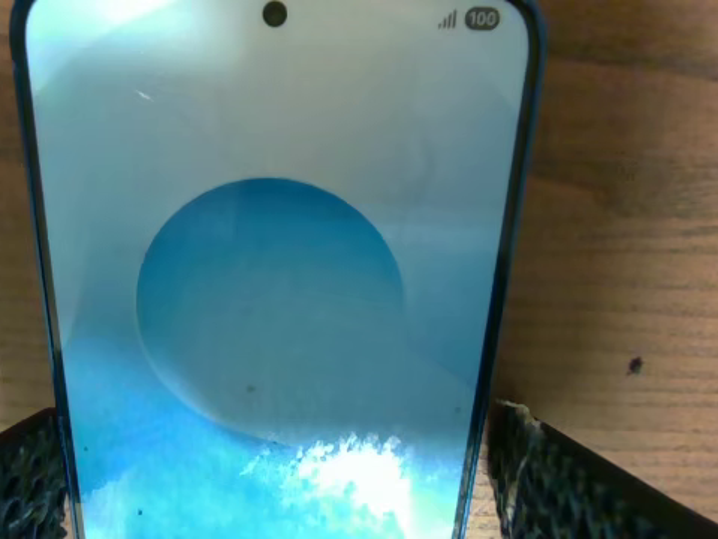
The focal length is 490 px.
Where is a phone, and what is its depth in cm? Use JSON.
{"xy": [275, 142], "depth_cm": 7.0}
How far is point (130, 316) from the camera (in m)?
0.078
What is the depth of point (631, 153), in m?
0.079
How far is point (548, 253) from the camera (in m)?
0.083
